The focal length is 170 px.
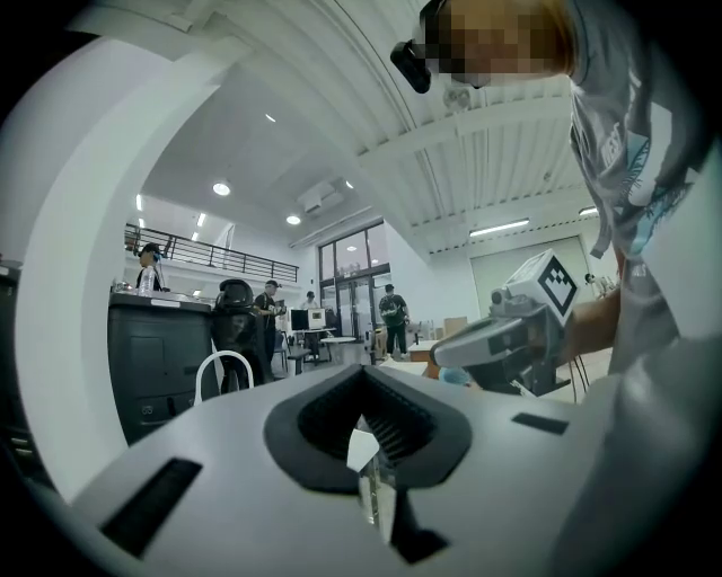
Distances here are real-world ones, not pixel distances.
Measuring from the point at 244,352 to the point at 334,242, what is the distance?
6.517 metres

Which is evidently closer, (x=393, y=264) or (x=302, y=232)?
(x=393, y=264)

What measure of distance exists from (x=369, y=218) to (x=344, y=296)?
3.025m

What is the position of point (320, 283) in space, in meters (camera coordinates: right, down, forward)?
(-1.701, -0.063, 7.059)

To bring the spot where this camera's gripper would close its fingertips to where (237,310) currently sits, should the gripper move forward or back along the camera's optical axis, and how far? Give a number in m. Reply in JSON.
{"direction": "forward", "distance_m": 0.733}

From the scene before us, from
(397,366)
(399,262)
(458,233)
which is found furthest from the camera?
(399,262)

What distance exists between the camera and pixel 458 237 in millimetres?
3723

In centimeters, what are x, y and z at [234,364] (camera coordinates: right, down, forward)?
(-76.7, 48.2, 83.3)

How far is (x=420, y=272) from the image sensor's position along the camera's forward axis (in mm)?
4798

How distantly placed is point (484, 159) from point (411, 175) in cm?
95.8

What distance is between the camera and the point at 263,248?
615.8 centimetres

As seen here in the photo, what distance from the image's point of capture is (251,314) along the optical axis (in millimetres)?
843

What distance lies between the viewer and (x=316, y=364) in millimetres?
3528

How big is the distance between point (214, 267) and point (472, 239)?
7.739 m

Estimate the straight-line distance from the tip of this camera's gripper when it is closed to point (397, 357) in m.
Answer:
3.900

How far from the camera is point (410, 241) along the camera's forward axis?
3297 mm

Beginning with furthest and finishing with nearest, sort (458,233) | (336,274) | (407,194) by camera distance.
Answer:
(336,274) → (458,233) → (407,194)

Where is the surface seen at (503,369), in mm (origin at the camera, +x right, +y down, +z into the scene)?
(183, 109, 168)

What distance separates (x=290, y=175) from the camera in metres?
4.003

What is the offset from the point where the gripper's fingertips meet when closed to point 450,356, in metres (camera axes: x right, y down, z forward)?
(0.085, 0.022, 0.049)

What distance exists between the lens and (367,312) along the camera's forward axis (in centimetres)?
584.6

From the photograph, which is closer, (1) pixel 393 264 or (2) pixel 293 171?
(2) pixel 293 171

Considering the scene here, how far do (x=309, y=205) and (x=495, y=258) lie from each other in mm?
5777

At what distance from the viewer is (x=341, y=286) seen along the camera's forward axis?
6547mm

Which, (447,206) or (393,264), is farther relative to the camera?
(393,264)

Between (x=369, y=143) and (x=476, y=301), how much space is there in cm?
434.1

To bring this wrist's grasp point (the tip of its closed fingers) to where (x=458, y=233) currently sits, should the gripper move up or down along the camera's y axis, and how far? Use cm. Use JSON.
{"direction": "up", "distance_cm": 123.7}
